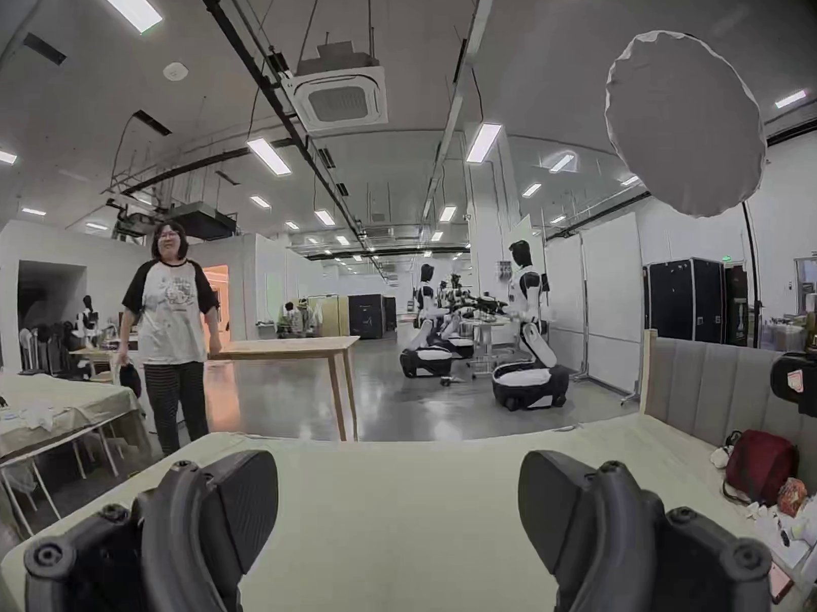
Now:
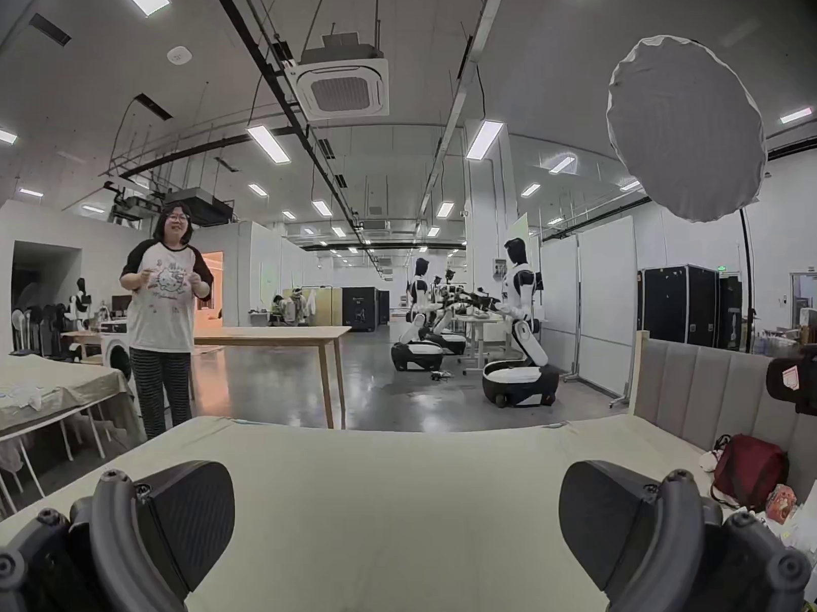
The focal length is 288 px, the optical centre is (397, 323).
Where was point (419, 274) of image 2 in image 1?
[425, 280]
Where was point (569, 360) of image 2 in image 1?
[578, 360]
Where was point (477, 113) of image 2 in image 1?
[474, 116]
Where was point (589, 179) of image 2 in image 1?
[590, 176]
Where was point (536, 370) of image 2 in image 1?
[546, 371]
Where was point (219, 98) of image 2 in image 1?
[217, 112]
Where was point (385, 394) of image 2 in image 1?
[396, 401]
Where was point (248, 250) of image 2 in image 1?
[252, 262]
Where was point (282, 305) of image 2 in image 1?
[289, 316]
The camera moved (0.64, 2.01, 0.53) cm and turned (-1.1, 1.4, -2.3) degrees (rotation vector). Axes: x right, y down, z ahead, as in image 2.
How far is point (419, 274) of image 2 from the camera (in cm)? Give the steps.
Match in image 1: (425, 280)
Lens distortion: small
With the camera's turn undone = (425, 280) rotated by (1.1, -1.4, 2.3) degrees = (420, 275)
Disparity in x = 420 − 419 = 1 px, too small to triangulate
Depth ≈ 400.7 cm
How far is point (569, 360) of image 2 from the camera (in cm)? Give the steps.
Match in image 1: (578, 360)
Lens distortion: too large to triangulate
Depth ≈ 323.9 cm
